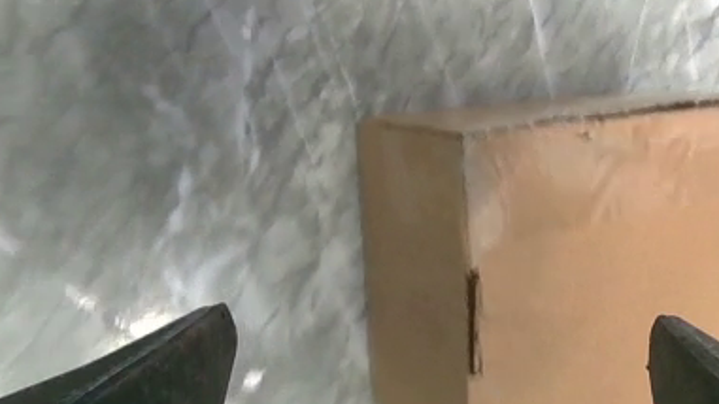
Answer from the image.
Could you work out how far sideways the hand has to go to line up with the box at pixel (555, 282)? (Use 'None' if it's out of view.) 3.0 cm right
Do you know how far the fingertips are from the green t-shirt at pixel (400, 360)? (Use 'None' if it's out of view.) None
